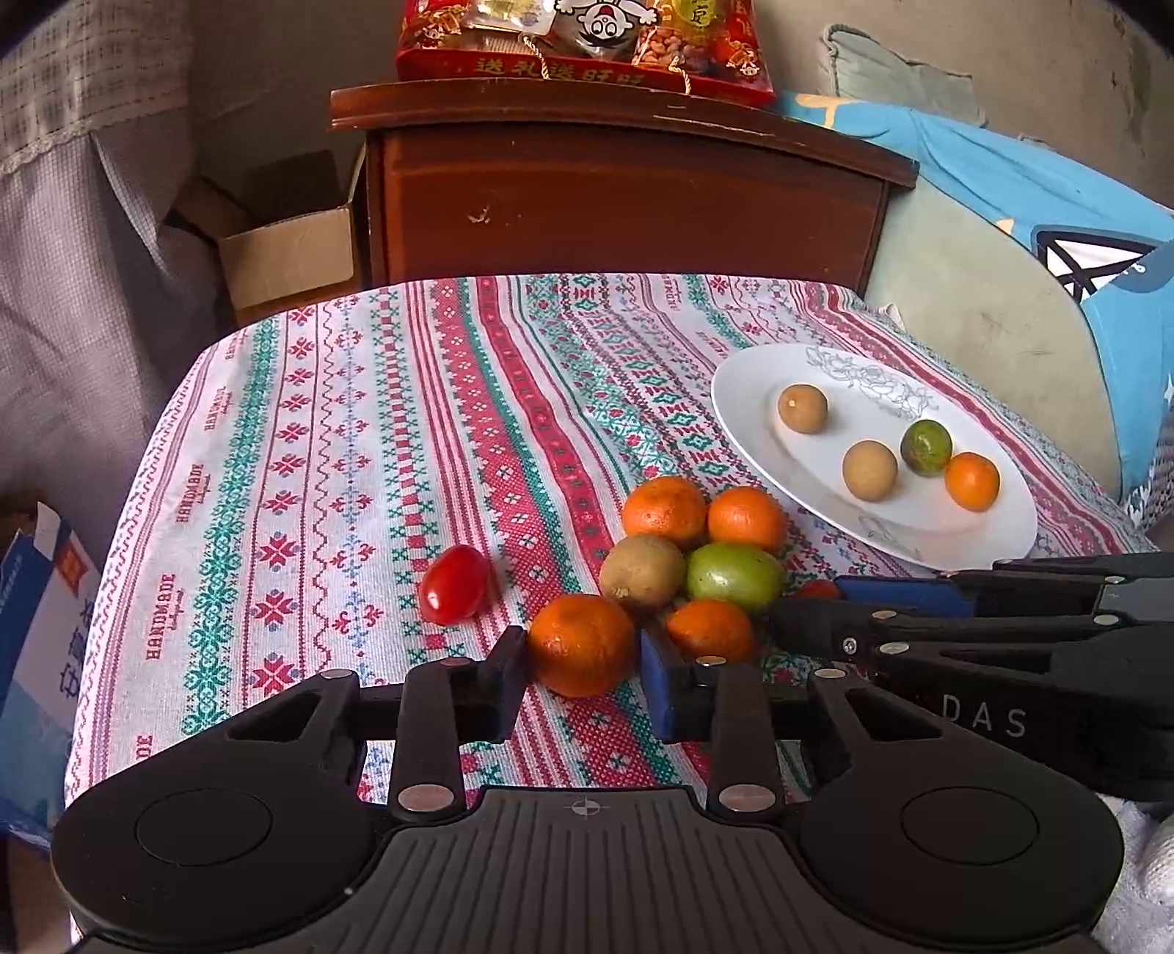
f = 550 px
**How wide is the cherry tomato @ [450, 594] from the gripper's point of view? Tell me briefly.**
The estimated width of the cherry tomato @ [450, 594] is 0.021 m.

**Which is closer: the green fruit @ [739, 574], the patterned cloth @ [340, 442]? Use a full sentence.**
Between the patterned cloth @ [340, 442] and the green fruit @ [739, 574], the nearer to the camera turns out to be the green fruit.

